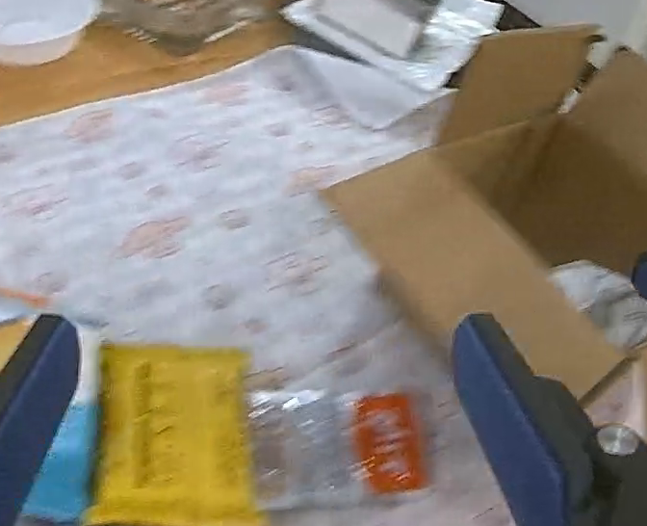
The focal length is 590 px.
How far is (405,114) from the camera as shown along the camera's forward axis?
1.708 feet

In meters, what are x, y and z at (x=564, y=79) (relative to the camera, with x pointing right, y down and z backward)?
(0.163, -0.116, -0.356)

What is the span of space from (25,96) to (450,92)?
0.395 metres

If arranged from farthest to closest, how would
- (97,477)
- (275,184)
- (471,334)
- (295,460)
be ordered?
(275,184), (295,460), (97,477), (471,334)

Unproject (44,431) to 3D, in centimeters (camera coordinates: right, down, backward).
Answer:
(-5.0, 3.3, -9.7)

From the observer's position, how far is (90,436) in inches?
9.88

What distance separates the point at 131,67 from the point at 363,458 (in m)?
0.407

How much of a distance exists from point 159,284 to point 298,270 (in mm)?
94

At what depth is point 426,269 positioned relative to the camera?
0.263 m

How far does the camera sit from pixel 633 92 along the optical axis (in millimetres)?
358

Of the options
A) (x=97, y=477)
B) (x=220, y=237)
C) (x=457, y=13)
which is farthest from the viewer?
(x=457, y=13)

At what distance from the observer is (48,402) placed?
0.327ft

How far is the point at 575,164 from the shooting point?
0.388 metres

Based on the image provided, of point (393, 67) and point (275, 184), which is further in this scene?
point (393, 67)

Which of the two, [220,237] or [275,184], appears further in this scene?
[275,184]

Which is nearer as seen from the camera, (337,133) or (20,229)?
(20,229)

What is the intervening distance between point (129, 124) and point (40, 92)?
0.326 ft

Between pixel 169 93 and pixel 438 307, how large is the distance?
1.140 feet

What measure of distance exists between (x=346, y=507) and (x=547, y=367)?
0.425 feet

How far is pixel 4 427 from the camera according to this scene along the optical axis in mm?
82

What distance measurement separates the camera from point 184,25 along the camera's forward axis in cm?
52.3

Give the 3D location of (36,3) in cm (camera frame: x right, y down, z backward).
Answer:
(-29.5, -26.0, -50.9)

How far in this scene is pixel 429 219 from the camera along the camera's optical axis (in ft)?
0.923
